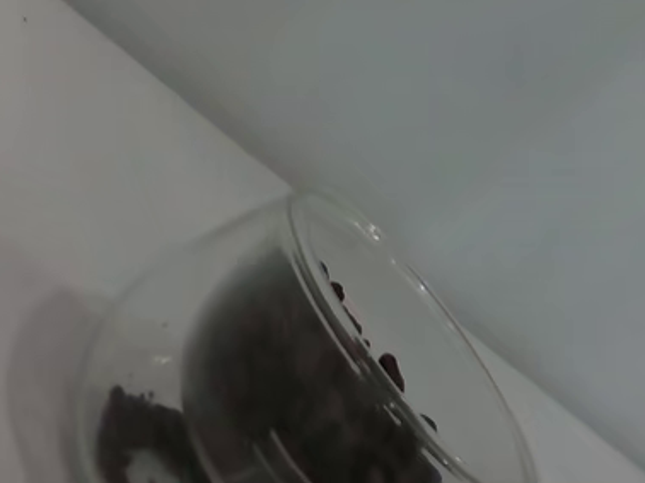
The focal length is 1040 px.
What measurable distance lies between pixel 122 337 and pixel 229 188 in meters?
0.18

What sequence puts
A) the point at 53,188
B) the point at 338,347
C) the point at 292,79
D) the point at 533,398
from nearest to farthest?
the point at 338,347
the point at 53,188
the point at 292,79
the point at 533,398

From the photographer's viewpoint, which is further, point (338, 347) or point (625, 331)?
point (625, 331)

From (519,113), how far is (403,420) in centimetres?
40.7

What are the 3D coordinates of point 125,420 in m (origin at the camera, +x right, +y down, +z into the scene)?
(-0.048, 0.044, 0.252)

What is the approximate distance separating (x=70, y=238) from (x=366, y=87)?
26.4 cm

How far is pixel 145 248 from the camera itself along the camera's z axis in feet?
1.13

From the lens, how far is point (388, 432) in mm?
203

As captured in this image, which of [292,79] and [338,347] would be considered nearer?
[338,347]

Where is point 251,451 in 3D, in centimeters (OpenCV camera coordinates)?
(-1.4, 4.2, 20.9)

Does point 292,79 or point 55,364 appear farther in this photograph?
point 292,79

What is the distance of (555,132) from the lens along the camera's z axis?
0.60 meters

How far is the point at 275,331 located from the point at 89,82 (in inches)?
8.59

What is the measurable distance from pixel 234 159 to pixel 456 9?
136mm

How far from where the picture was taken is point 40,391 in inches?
9.59

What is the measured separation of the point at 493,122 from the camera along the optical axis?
58.3 centimetres

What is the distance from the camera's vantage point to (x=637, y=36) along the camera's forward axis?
1.873ft

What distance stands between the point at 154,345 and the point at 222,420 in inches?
2.90

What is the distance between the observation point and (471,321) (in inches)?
27.56

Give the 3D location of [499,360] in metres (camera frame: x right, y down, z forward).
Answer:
(0.116, 0.079, 0.691)

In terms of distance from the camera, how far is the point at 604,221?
2.199ft

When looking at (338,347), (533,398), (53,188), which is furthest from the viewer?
(533,398)

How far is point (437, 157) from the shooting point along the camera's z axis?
1.933 ft
